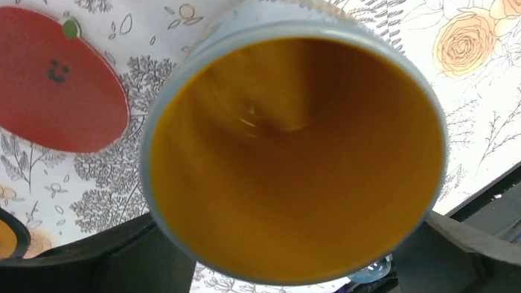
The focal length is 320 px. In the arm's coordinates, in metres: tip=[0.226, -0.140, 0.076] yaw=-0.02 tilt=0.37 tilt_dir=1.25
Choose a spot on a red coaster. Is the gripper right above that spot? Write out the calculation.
Red coaster: pixel (53, 92)
Where the gripper would land: (283, 131)
Offset right in the picture ~ -0.130 m
Offset up in the picture ~ 0.032 m
Picture right, in the arm's axes = (cos(yaw), sin(yaw)) = (cos(-0.02), sin(-0.02)) = (1.000, -0.020)
Picture up, in the arm's axes = (-sin(yaw), cos(yaw)) = (0.020, 1.000)
Move = offset right * picture right + offset up * picture up = -0.130 * (1.000, -0.020) + 0.032 * (0.020, 1.000) = (-0.129, 0.035) m
New position = tip + move = (0.226, -0.140) + (-0.129, 0.035) = (0.097, -0.105) m
Distance to move = sqrt((-0.129)**2 + 0.035**2) = 0.134 m
Lined up (within 0.02 m)? 0.134 >= 0.02, so no
